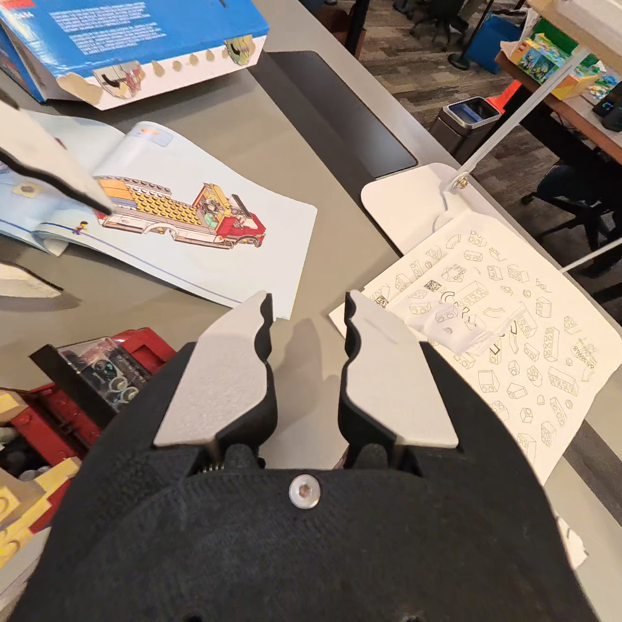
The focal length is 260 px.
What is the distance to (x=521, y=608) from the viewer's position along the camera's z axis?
0.037 metres

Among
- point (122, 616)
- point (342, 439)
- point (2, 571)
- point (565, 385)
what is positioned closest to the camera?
point (122, 616)

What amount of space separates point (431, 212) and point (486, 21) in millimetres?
3970

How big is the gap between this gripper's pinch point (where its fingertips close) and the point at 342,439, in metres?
0.106

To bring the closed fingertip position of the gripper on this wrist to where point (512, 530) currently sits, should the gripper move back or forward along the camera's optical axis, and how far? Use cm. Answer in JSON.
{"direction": "back", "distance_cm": 9.6}

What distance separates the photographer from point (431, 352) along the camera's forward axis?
0.088 meters

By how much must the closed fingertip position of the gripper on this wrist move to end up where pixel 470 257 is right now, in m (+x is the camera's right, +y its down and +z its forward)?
(0.152, -0.043, 0.102)

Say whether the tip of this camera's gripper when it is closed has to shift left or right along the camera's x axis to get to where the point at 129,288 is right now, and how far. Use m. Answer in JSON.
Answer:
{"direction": "left", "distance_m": 0.132}

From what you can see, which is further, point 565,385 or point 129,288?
point 565,385

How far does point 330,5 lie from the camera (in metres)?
2.594

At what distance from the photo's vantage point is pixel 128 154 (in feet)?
0.643

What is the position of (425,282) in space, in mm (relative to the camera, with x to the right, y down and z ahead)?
(101, -25, 231)

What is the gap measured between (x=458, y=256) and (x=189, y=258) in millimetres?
235

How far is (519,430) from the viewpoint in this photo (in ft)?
0.663

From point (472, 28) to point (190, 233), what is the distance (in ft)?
16.188

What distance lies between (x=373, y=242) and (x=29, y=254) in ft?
0.903

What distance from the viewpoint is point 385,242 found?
26.7cm

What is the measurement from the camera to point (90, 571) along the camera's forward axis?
0.041 meters

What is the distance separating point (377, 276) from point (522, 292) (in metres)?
0.127

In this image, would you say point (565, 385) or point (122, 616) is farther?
point (565, 385)

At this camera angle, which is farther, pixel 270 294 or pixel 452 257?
pixel 452 257

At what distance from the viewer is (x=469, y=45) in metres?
2.656

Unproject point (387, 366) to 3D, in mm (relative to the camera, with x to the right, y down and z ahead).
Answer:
(24, 18, 83)

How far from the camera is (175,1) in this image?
0.236 m

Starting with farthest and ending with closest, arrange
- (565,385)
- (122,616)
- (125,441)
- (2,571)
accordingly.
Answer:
(565,385) → (2,571) → (125,441) → (122,616)

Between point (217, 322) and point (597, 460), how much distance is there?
1.050 feet

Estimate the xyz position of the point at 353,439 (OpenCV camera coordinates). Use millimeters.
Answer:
(12, 37, 75)
